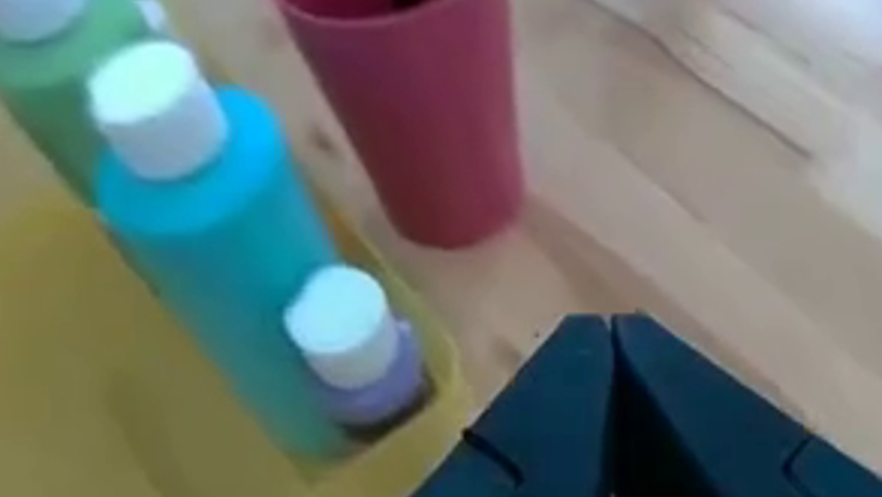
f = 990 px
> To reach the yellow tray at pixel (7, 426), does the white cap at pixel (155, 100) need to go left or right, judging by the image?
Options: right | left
left
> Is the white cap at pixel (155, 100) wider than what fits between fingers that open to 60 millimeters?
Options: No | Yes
No
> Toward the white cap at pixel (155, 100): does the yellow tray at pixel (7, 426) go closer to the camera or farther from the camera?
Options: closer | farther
closer
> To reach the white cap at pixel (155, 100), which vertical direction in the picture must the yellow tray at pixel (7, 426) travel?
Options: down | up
up
